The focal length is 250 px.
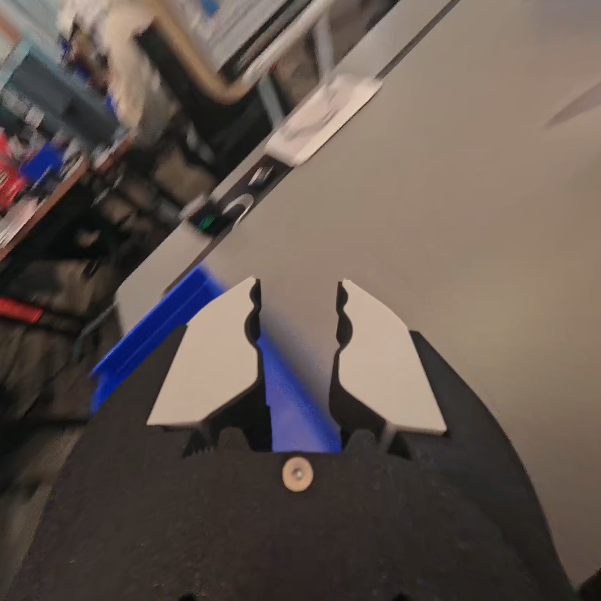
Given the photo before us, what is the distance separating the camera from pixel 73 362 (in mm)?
2042

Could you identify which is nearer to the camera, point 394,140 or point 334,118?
point 394,140

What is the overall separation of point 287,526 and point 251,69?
20.98 inches

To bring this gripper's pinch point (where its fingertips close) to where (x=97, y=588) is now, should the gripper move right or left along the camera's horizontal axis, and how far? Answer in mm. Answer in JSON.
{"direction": "left", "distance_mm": 29}

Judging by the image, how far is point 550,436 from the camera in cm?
20.1

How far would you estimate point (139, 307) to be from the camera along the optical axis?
54.5 centimetres

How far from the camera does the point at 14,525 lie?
1.57 m

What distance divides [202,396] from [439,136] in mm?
476

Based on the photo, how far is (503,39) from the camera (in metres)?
0.41

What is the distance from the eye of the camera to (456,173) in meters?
0.34

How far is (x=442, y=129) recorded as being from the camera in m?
0.38

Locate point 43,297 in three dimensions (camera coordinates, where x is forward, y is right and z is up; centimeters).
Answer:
(273.9, -278.6, 3.2)

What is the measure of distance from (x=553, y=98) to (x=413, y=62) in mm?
280

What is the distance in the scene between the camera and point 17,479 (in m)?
1.74

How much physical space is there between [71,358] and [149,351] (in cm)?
242.8

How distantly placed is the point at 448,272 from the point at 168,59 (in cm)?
112.4

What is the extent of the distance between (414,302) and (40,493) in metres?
2.49

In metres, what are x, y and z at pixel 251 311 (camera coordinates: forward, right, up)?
(0.099, -0.019, -0.004)

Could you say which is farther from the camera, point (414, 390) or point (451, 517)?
point (414, 390)

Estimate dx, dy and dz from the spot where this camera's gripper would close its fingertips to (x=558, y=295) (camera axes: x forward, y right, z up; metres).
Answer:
(0.093, 0.243, -0.005)

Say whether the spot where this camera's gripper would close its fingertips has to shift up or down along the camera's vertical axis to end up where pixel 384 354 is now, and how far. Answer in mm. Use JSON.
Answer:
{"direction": "down", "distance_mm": 27}

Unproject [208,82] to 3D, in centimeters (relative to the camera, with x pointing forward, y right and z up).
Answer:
(38.5, -14.0, 33.3)

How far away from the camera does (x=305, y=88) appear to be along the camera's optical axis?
2.23m

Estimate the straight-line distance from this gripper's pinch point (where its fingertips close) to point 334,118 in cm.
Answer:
52.3

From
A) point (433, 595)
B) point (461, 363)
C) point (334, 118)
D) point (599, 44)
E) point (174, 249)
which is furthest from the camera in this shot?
point (174, 249)

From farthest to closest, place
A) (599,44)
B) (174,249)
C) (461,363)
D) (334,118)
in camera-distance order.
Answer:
(174,249) > (334,118) > (599,44) > (461,363)

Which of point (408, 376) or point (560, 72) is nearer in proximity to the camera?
point (408, 376)
